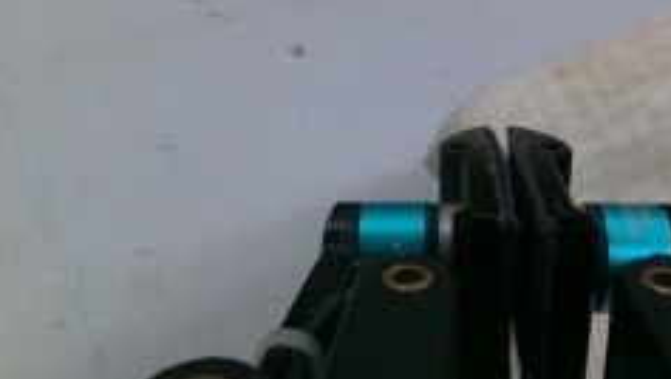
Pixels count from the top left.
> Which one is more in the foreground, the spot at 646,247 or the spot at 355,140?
Pretty sure it's the spot at 646,247.
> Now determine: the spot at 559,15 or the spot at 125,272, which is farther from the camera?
Probably the spot at 559,15.
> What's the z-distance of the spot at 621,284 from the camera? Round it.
About 7cm from the camera.
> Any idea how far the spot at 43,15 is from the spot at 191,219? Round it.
Roughly 10cm.
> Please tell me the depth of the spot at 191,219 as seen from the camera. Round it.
Close to 19cm.
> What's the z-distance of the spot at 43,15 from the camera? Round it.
Estimated at 23cm.
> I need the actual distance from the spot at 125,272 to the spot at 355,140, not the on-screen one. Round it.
About 8cm apart.
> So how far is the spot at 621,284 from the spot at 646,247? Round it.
My estimate is 1cm.
